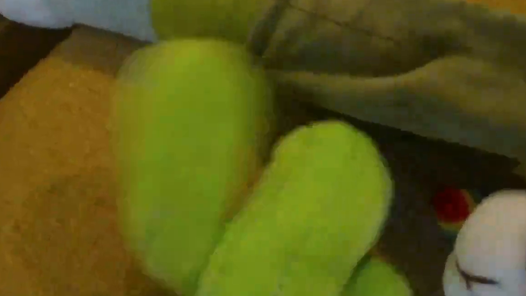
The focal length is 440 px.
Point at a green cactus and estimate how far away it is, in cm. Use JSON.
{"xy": [262, 224], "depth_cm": 10.3}
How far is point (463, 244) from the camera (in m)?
0.103
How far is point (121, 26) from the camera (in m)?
0.163
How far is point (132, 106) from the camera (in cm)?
10.7
